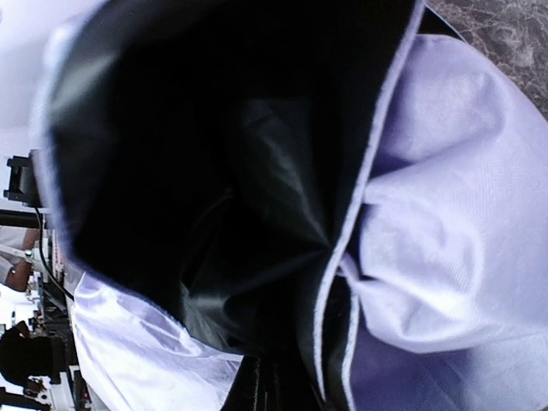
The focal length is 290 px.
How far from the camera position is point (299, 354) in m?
0.08

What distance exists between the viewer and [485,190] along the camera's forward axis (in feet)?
0.22

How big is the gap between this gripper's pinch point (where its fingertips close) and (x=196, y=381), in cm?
2.9

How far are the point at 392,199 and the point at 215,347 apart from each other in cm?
6.8

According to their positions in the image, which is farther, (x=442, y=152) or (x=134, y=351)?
(x=134, y=351)

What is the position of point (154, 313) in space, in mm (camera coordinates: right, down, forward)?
(-43, 41, 102)

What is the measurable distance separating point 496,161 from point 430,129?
0.02 metres

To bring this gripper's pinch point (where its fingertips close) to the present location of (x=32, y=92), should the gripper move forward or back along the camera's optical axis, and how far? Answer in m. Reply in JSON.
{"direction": "forward", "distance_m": 0.350}

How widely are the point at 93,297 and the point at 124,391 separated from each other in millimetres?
48

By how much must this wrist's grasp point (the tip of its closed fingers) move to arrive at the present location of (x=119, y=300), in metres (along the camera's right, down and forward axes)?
(-0.063, -0.012, 0.016)

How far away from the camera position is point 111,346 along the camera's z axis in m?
0.11

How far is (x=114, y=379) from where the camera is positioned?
0.11 m

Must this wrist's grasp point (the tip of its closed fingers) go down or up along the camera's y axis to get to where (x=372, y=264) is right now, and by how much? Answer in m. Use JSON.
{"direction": "up", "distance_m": 0.036}

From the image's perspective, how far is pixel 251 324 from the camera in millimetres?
76

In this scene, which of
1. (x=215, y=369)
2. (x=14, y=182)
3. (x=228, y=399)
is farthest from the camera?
(x=14, y=182)

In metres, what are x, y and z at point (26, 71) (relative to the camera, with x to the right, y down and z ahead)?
(-0.484, -0.271, 0.410)

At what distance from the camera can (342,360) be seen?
0.07m

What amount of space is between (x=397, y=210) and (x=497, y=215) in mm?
32

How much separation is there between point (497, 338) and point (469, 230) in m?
0.04

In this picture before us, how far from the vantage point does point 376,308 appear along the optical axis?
7.5 cm

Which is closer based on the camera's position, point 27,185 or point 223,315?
point 223,315

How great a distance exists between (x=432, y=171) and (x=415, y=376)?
0.07 meters

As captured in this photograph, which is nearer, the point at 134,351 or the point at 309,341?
the point at 309,341

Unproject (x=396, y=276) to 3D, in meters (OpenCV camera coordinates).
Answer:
(0.036, 0.019, 0.074)

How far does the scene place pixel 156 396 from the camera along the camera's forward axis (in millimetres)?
101

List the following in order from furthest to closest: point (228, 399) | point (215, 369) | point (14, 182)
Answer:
point (14, 182) → point (215, 369) → point (228, 399)

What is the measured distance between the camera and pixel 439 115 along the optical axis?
75mm
